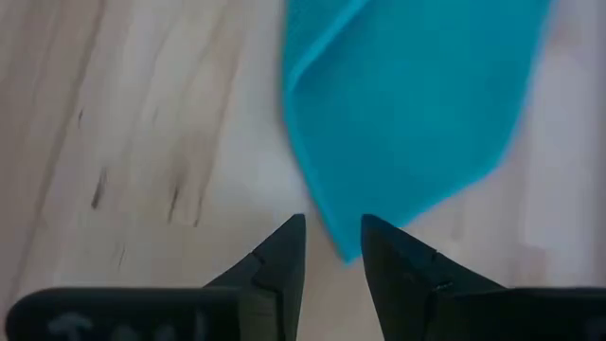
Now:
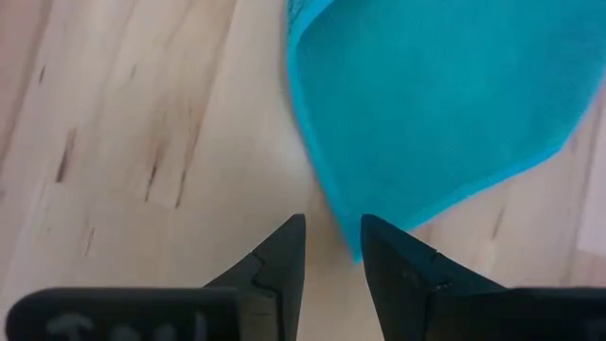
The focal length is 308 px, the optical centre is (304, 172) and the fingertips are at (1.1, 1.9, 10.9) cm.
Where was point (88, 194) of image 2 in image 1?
[119, 218]
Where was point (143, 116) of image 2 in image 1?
[165, 151]
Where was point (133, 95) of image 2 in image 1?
[156, 134]
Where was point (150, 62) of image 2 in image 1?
[169, 107]
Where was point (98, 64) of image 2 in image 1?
[127, 109]
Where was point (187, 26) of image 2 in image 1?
[200, 77]
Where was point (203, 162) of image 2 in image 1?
[216, 188]
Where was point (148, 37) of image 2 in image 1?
[168, 86]
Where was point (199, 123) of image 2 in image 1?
[212, 157]
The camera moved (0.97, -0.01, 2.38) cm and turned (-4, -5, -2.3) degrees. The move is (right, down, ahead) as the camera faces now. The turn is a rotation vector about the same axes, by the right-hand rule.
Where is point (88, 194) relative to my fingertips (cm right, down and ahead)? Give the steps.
Same point in image 1: (119, 218)
Lens distortion: small
Corrected for the turn = (119, 218) rotated by (4, 5, 2.3) degrees = (154, 188)
Disparity in x = 154 - 88 = 66 px
Pixels from centre = 154 - 304 = -150 px
Depth = (focal length × move right - pixels from centre × move ahead) / disparity = (308 × 0.97 - (-150) × 2.38) / 66 = (298.76 - (-357)) / 66 = 655.76 / 66 = 9.9 cm
Right of the camera = (x - centre x) × depth / focal length = (88 - 304) × 9.9 / 308 = -6.9 cm
Down from the camera = (y - centre y) × depth / focal length = (194 - 172) × 9.9 / 308 = 0.7 cm
From the fingertips = (right, down, depth) - fingertips = (-6.9, 0.7, 9.9) - (1.1, 1.9, 10.9) = (-8.0, -1.2, -1.0) cm
If I closed now, would that point be between the fingertips? no
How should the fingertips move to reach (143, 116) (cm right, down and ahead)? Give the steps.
Same point in image 1: (165, 151)
Lens distortion: small
Corrected for the turn = (165, 151) rotated by (4, 5, 2.3) degrees = (197, 125)
Disparity in x = 197 - 143 = 54 px
Pixels from centre = 197 - 304 = -107 px
Depth = (focal length × move right - pixels from centre × move ahead) / disparity = (308 × 0.97 - (-107) × 2.38) / 54 = (298.76 - (-254.66)) / 54 = 553.42 / 54 = 10.2 cm
Right of the camera = (x - centre x) × depth / focal length = (143 - 304) × 10.2 / 308 = -5.3 cm
Down from the camera = (y - centre y) × depth / focal length = (116 - 172) × 10.2 / 308 = -1.9 cm
From the fingertips = (right, down, depth) - fingertips = (-5.3, -1.9, 10.2) - (1.1, 1.9, 10.9) = (-6.4, -3.8, -0.7) cm
If I closed now, would that point be between the fingertips? no
